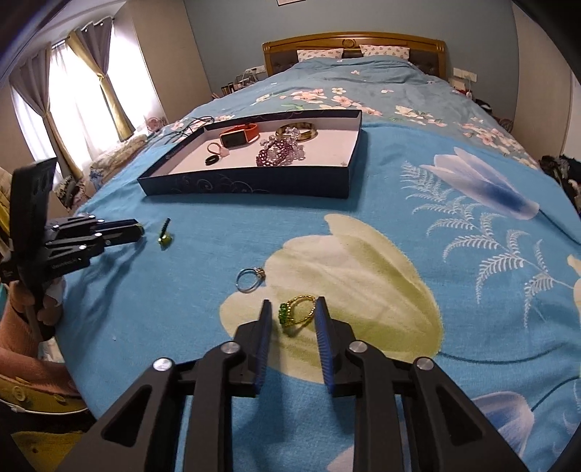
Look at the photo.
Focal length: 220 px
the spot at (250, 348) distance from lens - 3.2 in.
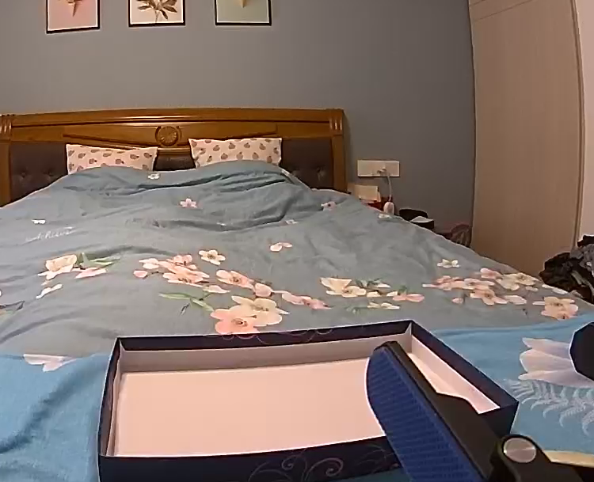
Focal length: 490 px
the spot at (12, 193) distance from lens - 84.5 in.
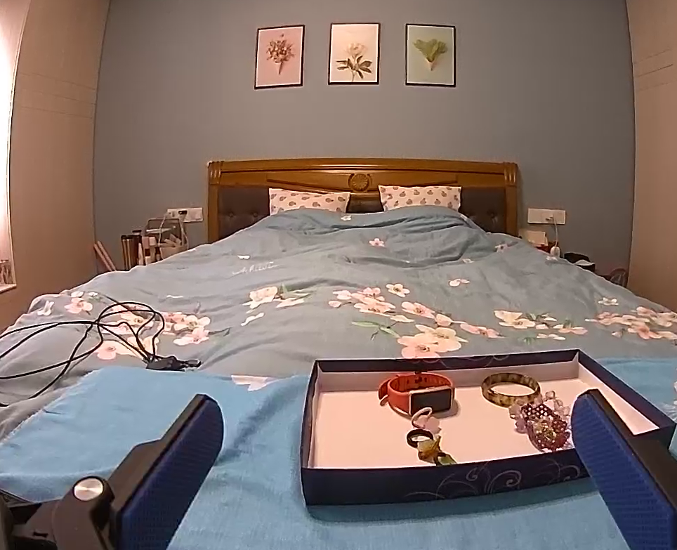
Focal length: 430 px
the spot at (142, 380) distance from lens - 17.4 in.
